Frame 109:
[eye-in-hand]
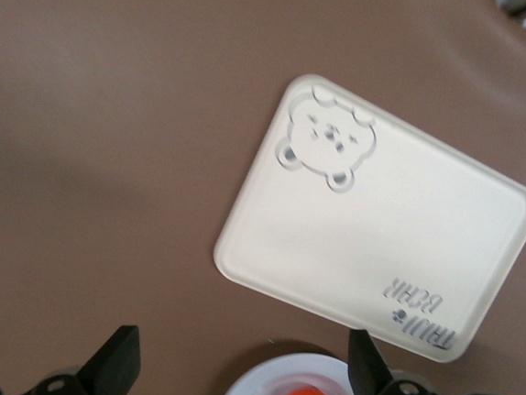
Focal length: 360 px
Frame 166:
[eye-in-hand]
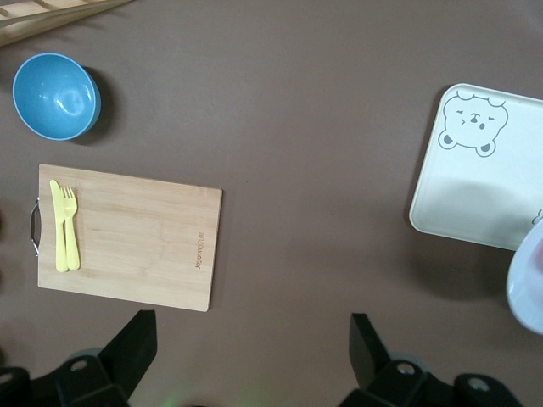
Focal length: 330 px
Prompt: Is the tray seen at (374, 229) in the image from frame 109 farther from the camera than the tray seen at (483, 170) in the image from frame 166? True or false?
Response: False.

